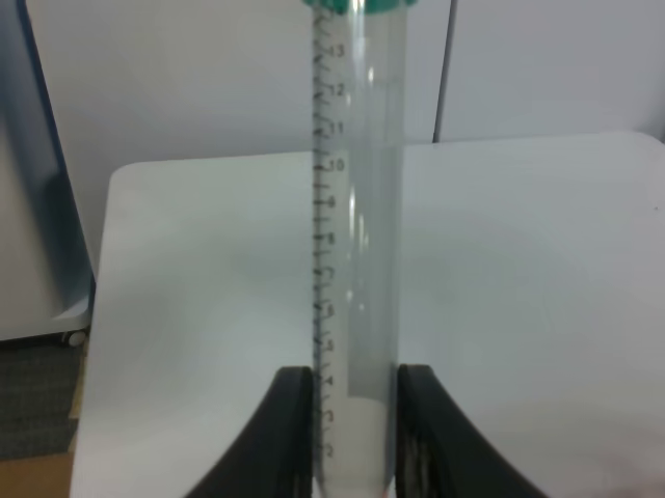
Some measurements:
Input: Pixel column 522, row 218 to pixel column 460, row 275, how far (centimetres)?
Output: 10.8 cm or so.
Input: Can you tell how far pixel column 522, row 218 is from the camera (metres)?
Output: Estimated at 0.563 m.
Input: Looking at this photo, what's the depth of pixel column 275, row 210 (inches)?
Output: Maybe 21.8 in.
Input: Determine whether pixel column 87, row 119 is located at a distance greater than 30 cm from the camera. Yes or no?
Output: yes
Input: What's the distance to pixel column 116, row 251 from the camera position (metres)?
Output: The camera is 0.494 m from pixel column 116, row 251.
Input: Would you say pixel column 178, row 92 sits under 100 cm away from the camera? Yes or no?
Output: yes
